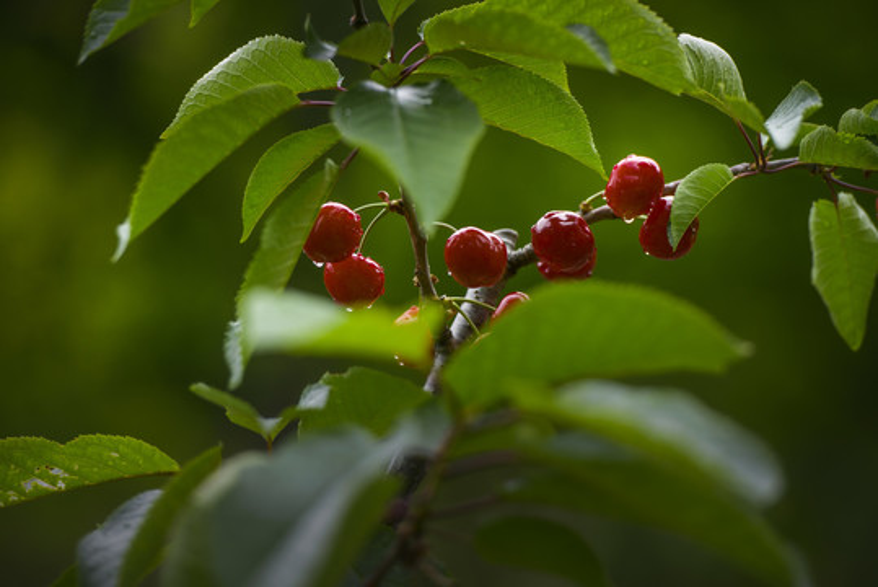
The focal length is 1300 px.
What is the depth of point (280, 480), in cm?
27.3
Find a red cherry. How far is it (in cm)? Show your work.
Pixel: (634, 186)
Endpoints: (616, 214), (652, 160)
Size in the image = √((652 − 616)² + (214 − 160)²) = 65 px
Actual size ≈ 2.2 cm
Distance = focal length × actual size ÷ size in the image = 1300 × 2.2 ÷ 65 = 44.0 cm
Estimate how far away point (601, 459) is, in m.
0.284
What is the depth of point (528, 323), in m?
0.290
